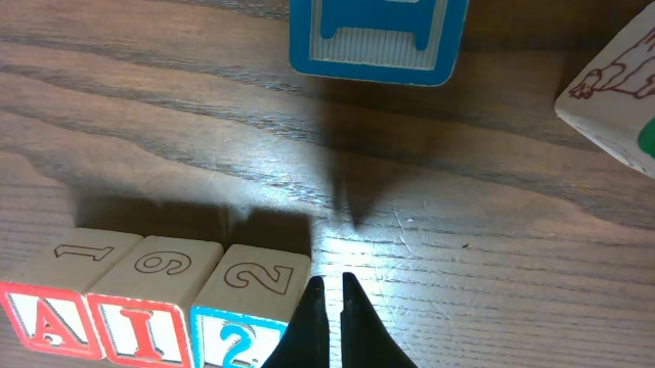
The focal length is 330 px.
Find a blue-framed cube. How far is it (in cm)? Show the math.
Location: (385, 41)
Opposite edges: (290, 42), (459, 42)
Size in pixels = 459 - 290 = 169 px
True size ~ 2.9 cm
Distance from the camera = focal length * true size / size in pixels = 330 * 2.9 / 169 = 5.7 cm
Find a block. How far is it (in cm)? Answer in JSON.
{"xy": [247, 302], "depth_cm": 9.3}
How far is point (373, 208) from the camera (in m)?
0.105
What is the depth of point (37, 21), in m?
0.095
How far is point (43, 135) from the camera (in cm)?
11.0
